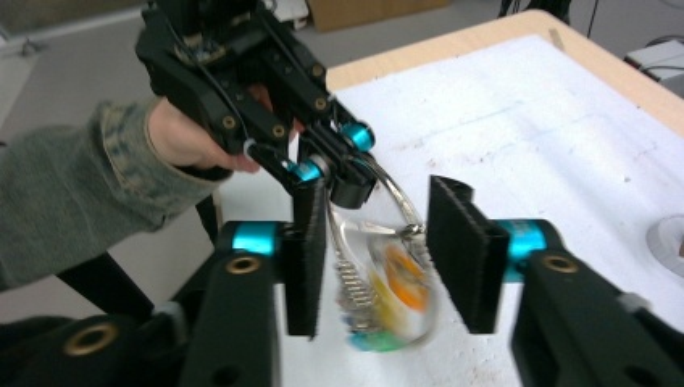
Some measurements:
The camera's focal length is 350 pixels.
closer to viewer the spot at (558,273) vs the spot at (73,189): The spot at (558,273).
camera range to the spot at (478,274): 0.078 meters.
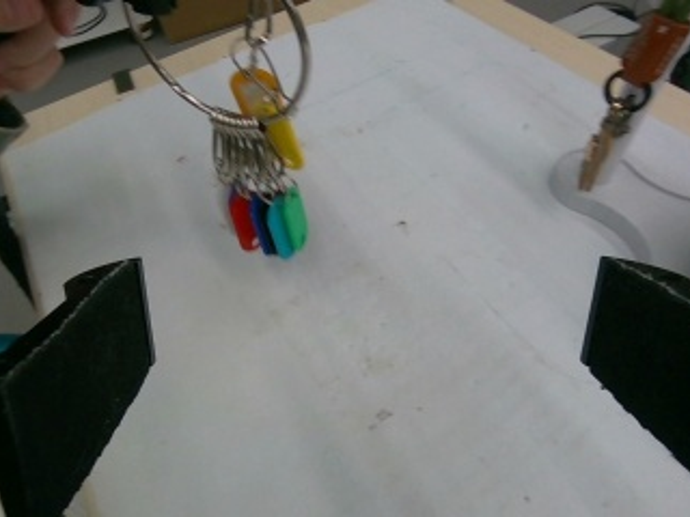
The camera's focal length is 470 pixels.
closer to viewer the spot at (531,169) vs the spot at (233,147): The spot at (233,147).
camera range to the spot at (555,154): 0.394 meters.
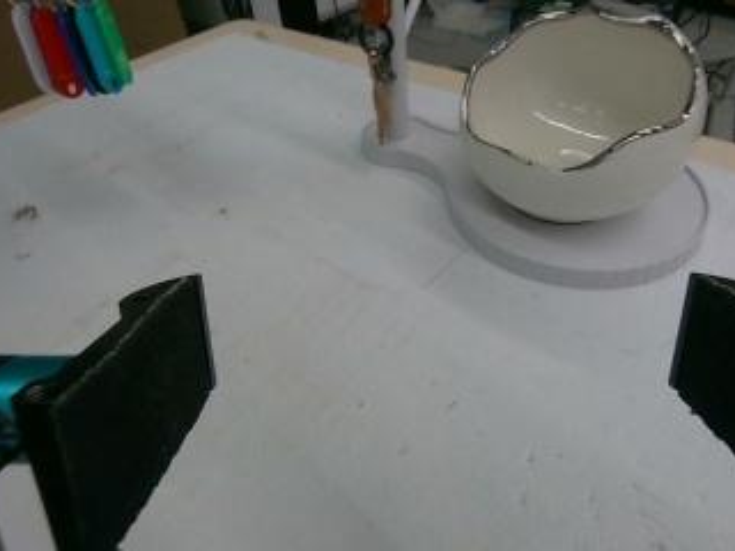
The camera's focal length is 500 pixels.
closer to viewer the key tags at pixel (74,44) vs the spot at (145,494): The spot at (145,494).
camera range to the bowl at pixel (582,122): 0.330 meters.
